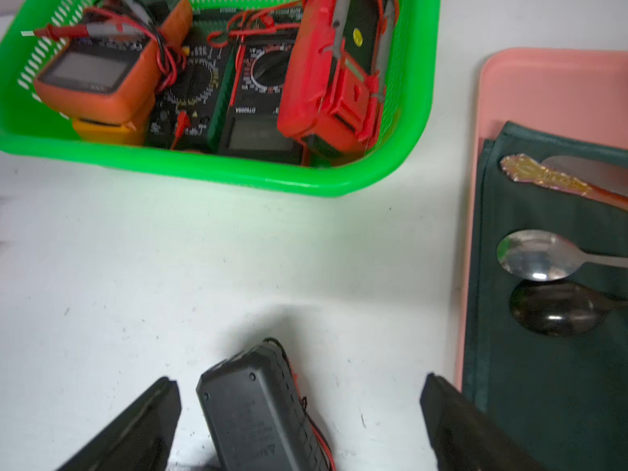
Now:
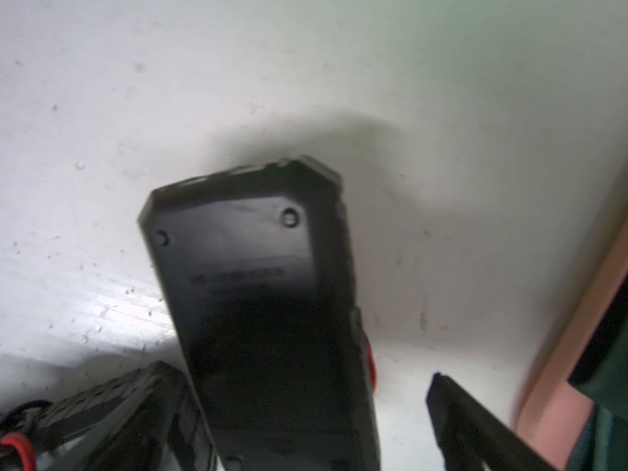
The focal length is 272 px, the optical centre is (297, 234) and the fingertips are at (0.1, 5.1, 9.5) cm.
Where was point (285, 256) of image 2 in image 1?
[254, 394]
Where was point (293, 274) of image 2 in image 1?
[259, 403]
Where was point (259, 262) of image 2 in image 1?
[245, 399]
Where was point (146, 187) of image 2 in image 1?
[199, 368]
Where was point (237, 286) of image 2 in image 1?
[238, 414]
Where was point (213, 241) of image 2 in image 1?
[226, 393]
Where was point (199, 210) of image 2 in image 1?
[219, 379]
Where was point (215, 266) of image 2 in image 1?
[228, 405]
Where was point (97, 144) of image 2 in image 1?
[175, 350]
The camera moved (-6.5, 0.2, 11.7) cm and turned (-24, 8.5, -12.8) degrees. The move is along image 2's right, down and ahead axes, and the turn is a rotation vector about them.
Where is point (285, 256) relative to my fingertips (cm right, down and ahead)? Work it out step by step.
In image 1: (254, 394)
Lens distortion: small
Corrected for the turn = (254, 394) rotated by (24, -8.5, 12.8) degrees = (200, 253)
Parallax in x = 200 − 285 = -85 px
Pixels from centre = 200 − 297 = -97 px
Depth = (focal length × move right − pixels from centre × move ahead) / parallax = (272 × (-6.5) − (-97) × 11.7) / (-85) = (-1768 − (-1134.9)) / (-85) = -633.1 / (-85) = 7.4 cm
Right of the camera = (x − centre x) × depth / focal length = (285 − 297) × 7.4 / 272 = -0.3 cm
Down from the camera = (y − centre y) × depth / focal length = (256 − 234) × 7.4 / 272 = 0.6 cm
From the fingertips = (right, down, depth) − fingertips = (-0.3, 0.6, 7.4) − (0.1, 5.1, 9.5) = (-0.4, -4.5, -2.1) cm
If I closed now, would that point be between the fingertips? no
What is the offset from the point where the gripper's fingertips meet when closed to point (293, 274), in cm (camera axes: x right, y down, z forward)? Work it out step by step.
In image 1: (259, 403)
Lens distortion: small
Corrected for the turn = (259, 403) rotated by (24, -8.5, 12.8) degrees = (204, 261)
Parallax in x = 204 − 293 = -89 px
Pixels from centre = 204 − 297 = -93 px
Depth = (focal length × move right − pixels from centre × move ahead) / parallax = (272 × (-6.5) − (-93) × 11.7) / (-89) = (-1768 − (-1088.1)) / (-89) = -679.9 / (-89) = 7.6 cm
Right of the camera = (x − centre x) × depth / focal length = (293 − 297) × 7.6 / 272 = -0.1 cm
Down from the camera = (y − centre y) × depth / focal length = (274 − 234) × 7.6 / 272 = 1.1 cm
From the fingertips = (right, down, depth) − fingertips = (-0.1, 1.1, 7.6) − (0.1, 5.1, 9.5) = (-0.2, -4.0, -1.9) cm
If I closed now, would that point be between the fingertips? no
